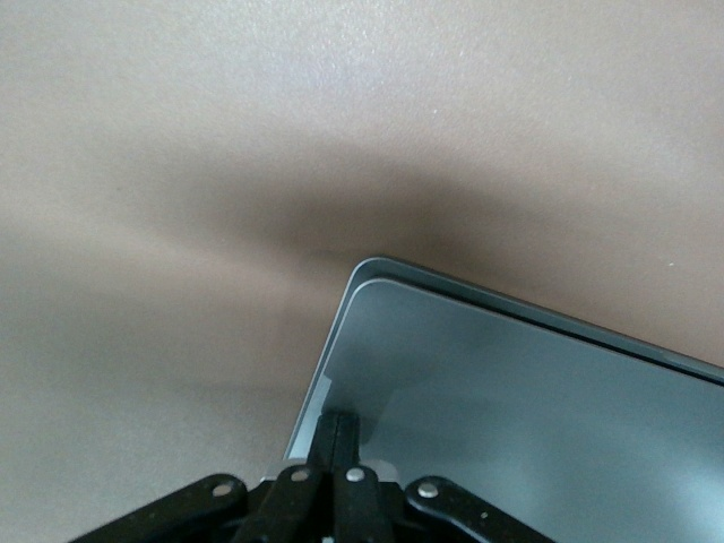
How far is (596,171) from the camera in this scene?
14.7 cm

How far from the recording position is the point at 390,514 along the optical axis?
0.11m

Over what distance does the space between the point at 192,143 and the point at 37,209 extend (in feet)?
0.19

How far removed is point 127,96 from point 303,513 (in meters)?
0.13

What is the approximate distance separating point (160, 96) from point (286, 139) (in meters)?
0.04

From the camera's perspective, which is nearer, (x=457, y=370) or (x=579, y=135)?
(x=579, y=135)

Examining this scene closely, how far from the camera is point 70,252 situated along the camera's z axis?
15.0 centimetres

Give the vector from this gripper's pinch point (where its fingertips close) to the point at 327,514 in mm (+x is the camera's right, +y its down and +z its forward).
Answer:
(-1, 7, -38)

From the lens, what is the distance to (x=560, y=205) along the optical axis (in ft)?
0.49

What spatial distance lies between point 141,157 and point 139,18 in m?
0.04

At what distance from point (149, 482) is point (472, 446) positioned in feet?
0.46

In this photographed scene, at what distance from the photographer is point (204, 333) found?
0.16 metres

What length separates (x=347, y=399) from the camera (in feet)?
0.56

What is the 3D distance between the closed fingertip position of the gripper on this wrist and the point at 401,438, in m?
0.03

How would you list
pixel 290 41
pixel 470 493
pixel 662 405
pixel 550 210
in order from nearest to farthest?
1. pixel 470 493
2. pixel 290 41
3. pixel 550 210
4. pixel 662 405

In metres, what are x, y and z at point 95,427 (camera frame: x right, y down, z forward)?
(-0.110, 0.061, 0.177)

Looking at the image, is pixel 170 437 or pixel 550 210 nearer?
pixel 550 210

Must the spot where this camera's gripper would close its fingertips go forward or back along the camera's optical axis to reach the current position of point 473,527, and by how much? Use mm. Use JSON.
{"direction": "back", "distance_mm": 69}

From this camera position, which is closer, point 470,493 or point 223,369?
point 470,493

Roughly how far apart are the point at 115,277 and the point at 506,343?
0.14 metres

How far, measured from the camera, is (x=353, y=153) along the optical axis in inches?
5.60

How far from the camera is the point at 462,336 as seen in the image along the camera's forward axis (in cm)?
16.2

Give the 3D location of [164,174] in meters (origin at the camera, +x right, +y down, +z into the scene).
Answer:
(-0.066, -0.033, 0.142)

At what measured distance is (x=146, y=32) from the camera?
0.417 feet

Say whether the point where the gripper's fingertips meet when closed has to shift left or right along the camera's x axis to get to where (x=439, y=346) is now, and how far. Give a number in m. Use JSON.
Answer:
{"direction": "right", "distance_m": 0.038}

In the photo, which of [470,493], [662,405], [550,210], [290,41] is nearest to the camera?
[470,493]

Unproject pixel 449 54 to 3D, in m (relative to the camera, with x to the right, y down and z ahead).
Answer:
(0.026, -0.067, 0.133)
